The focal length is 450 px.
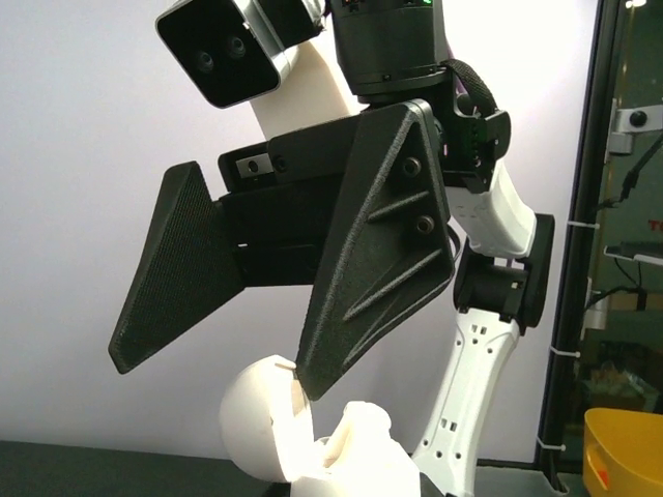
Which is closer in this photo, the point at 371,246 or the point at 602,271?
the point at 371,246

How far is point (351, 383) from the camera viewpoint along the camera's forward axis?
75.5cm

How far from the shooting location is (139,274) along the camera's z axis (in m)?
0.19

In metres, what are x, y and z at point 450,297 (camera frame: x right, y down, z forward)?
(0.196, 0.081, 0.735)

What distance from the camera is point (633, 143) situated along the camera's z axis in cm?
66.1

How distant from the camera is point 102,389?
0.78 m

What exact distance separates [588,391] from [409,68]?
272.2cm

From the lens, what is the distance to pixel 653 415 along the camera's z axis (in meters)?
0.68

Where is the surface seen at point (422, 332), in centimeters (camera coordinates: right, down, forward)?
(15.1, 14.0, 74.2)

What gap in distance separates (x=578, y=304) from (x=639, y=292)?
0.12 metres

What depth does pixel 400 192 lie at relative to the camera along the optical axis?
15.6 cm

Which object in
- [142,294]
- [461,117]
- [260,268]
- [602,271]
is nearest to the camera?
[142,294]

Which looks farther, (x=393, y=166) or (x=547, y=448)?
(x=547, y=448)

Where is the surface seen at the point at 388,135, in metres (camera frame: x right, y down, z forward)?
(0.019, -0.036, 0.144)

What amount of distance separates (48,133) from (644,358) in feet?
9.33

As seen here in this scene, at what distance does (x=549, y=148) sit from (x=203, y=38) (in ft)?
2.10

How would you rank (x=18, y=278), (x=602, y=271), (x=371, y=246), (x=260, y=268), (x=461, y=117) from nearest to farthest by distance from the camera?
(x=371, y=246), (x=260, y=268), (x=461, y=117), (x=602, y=271), (x=18, y=278)

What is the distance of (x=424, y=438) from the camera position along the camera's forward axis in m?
0.45

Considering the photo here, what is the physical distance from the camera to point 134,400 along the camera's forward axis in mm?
776

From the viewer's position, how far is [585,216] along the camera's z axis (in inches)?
26.51

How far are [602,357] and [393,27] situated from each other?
2709 millimetres

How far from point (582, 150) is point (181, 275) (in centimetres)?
67.2

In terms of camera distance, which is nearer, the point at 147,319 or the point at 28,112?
the point at 147,319
